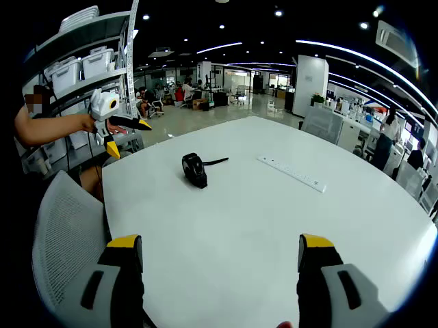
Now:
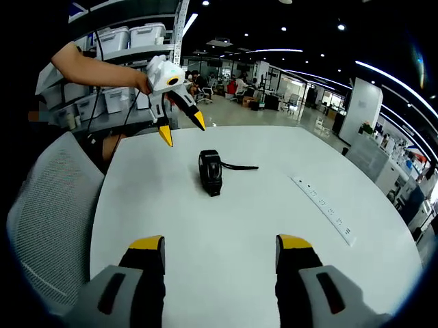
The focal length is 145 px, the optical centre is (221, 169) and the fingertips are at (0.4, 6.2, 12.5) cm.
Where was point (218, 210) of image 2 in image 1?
[209, 201]
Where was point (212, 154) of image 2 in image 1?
[193, 156]
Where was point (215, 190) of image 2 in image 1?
[204, 183]
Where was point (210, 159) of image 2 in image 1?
[193, 160]
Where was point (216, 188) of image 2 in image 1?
[204, 181]
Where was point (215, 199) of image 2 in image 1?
[204, 193]
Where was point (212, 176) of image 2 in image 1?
[198, 172]
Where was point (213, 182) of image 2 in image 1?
[200, 177]
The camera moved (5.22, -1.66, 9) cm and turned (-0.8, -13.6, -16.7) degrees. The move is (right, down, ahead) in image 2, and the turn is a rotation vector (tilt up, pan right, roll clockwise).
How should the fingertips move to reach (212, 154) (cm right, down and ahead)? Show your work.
Same point in image 1: (193, 156)
Lens distortion: small
Without the rotation = (193, 156) rotated by (0.8, 13.6, 16.7) degrees = (232, 152)
Parallax in x = 232 - 212 = 20 px
Pixels from centre = 232 - 221 = 11 px
Depth = (focal length · move right - pixels from centre · move ahead) / parallax = (145 · 5.22 - 11 · 9) / 20 = (756.9 - 99) / 20 = 657.9 / 20 = 32.9 cm
Right of the camera = (x - centre x) · depth / focal length = (212 - 221) · 32.9 / 145 = -2.0 cm
Down from the camera = (y - centre y) · depth / focal length = (154 - 169) · 32.9 / 145 = -3.4 cm
From the fingertips = (right, down, depth) - fingertips = (-2.0, -3.4, 32.9) - (0.4, 6.2, 12.5) = (-2.4, -9.6, 20.4) cm
Would the fingertips close on that exact spot? no
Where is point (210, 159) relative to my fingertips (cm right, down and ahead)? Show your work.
Same point in image 1: (193, 160)
Lens distortion: small
Without the rotation = (193, 160) rotated by (0.8, 13.6, 16.7) degrees = (231, 156)
Parallax in x = 231 - 210 = 21 px
Pixels from centre = 231 - 221 = 10 px
Depth = (focal length · move right - pixels from centre · move ahead) / parallax = (145 · 5.22 - 10 · 9) / 21 = (756.9 - 90) / 21 = 666.9 / 21 = 31.8 cm
Right of the camera = (x - centre x) · depth / focal length = (210 - 221) · 31.8 / 145 = -2.4 cm
Down from the camera = (y - centre y) · depth / focal length = (159 - 169) · 31.8 / 145 = -2.2 cm
From the fingertips = (right, down, depth) - fingertips = (-2.4, -2.2, 31.8) - (0.4, 6.2, 12.5) = (-2.8, -8.4, 19.3) cm
Would the fingertips close on that exact spot? no
